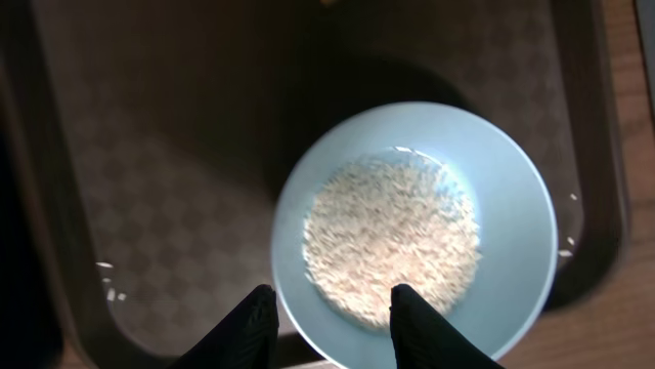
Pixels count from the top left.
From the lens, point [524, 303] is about 152mm away.
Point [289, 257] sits 158mm from the camera.
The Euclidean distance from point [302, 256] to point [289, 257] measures 11mm.
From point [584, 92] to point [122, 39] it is 249mm.
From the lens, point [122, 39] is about 174mm away.
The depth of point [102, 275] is 181mm.
